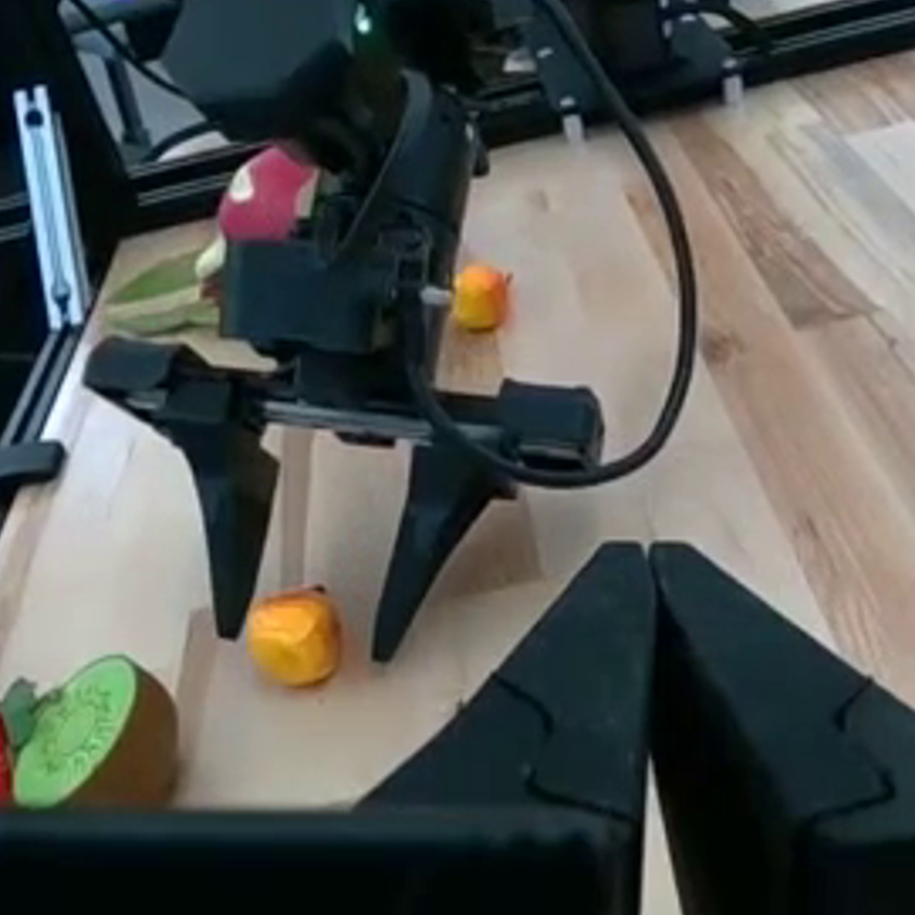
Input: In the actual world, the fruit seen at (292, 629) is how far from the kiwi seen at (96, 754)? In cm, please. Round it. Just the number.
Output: 7
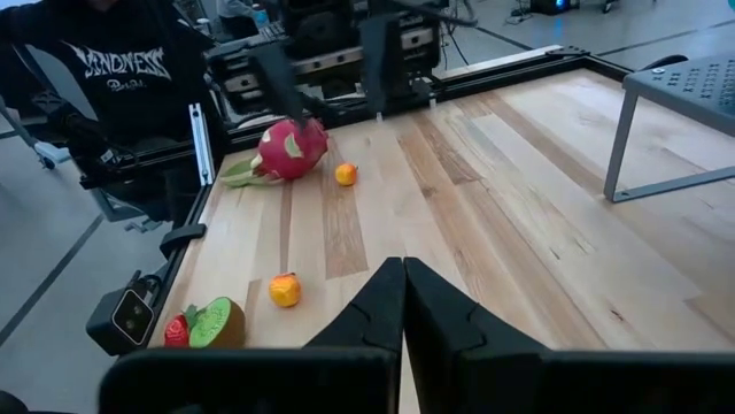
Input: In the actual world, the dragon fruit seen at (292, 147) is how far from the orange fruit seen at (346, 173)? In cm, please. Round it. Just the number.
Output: 9
